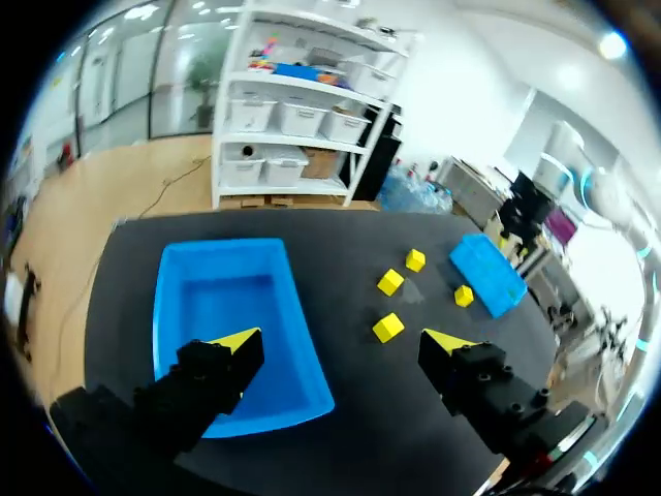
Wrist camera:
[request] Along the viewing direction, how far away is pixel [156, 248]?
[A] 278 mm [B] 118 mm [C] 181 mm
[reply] [A] 278 mm
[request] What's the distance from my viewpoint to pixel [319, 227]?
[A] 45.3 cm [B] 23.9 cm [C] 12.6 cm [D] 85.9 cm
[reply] [A] 45.3 cm
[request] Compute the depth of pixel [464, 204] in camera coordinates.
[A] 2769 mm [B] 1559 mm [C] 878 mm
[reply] [A] 2769 mm
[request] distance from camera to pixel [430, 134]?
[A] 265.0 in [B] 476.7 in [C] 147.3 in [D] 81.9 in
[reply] [D] 81.9 in
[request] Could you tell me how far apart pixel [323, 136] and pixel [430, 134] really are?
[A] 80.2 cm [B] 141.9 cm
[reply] [B] 141.9 cm
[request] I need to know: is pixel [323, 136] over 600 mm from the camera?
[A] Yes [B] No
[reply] [A] Yes
